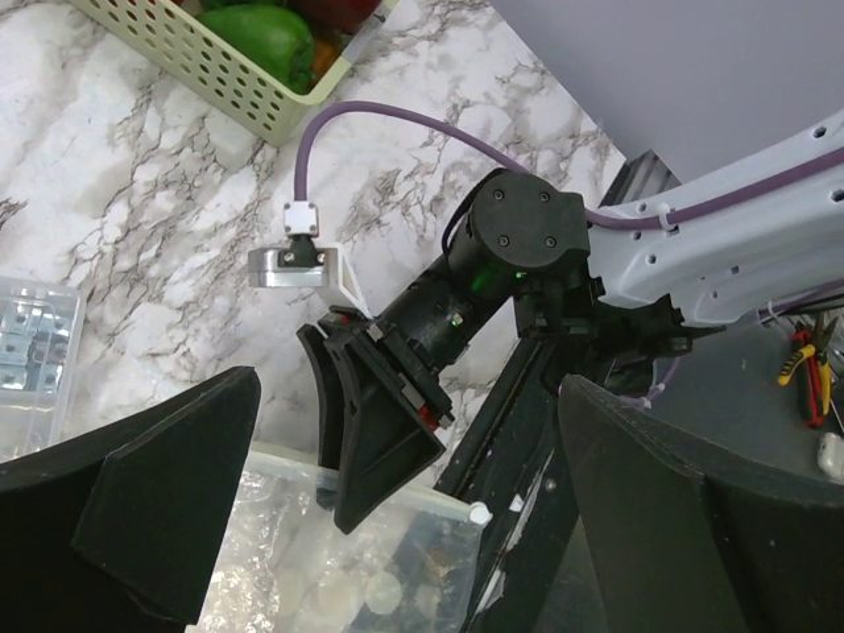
The basket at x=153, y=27 is positioned to the gripper's left.
The approach depth from the fingertips to the basket is about 13.0 in.
For the fingers to line up with the pepper at x=268, y=33, the hand should shift 4.3 in left.
